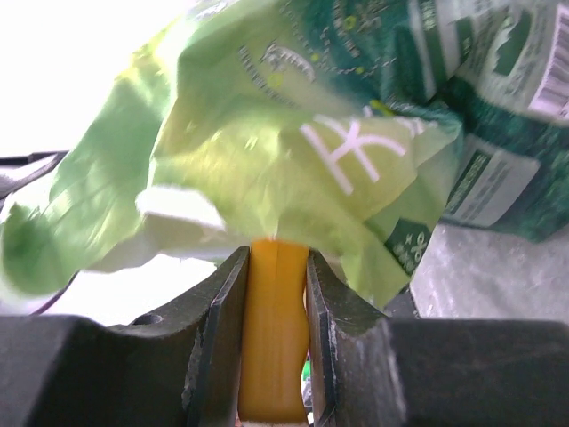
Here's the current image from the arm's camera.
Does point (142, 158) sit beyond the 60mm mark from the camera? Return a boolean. True
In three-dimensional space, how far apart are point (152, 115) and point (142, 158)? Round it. 2cm
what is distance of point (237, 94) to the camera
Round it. 14cm
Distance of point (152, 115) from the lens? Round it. 14cm
